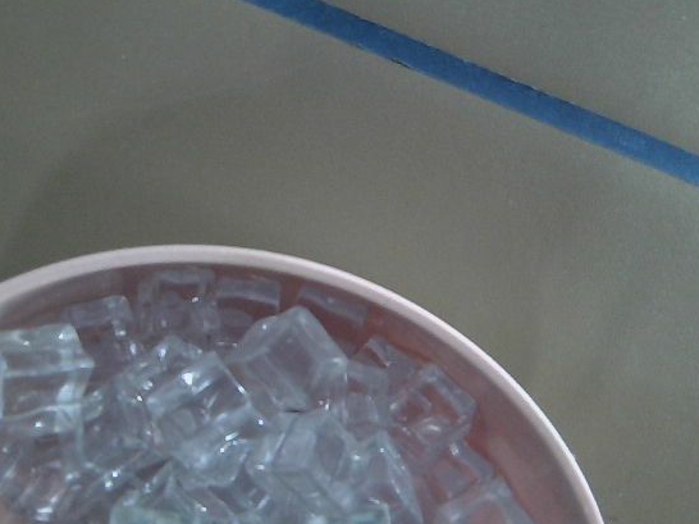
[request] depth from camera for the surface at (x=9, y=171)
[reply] 21.5 cm
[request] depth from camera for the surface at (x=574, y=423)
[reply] 24.1 cm
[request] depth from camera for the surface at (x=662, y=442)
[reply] 24.4 cm
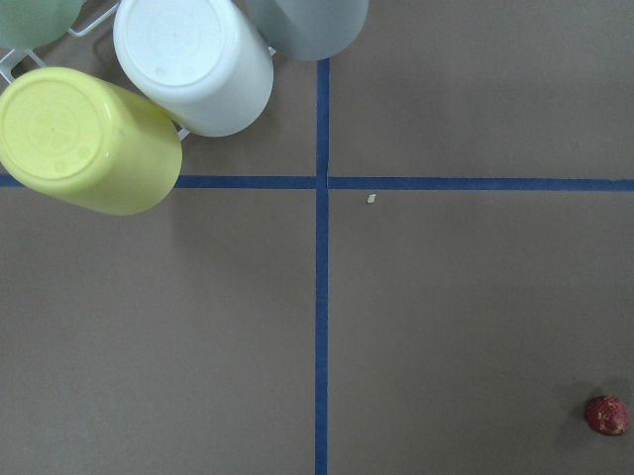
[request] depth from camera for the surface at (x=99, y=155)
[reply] 20.6 cm
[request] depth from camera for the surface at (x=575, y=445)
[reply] 37.6 cm
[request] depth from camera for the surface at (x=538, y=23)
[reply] 36.3 cm
